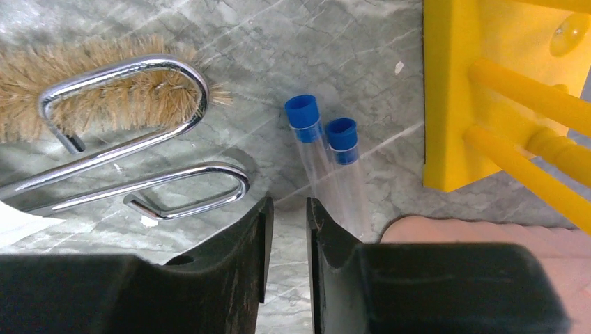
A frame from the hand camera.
**Does the blue cap seen at (300, 106) come in narrower than 0.9 inches? Answer yes or no.**
Yes.

**In the wrist camera's frame, what's the left/right, up/down and forward/back translation from the blue cap seen at (300, 106) to the blue-capped tube seen at (341, 128)? I need it in inches.**
0.7 to the right, 0.3 down, 0.6 forward

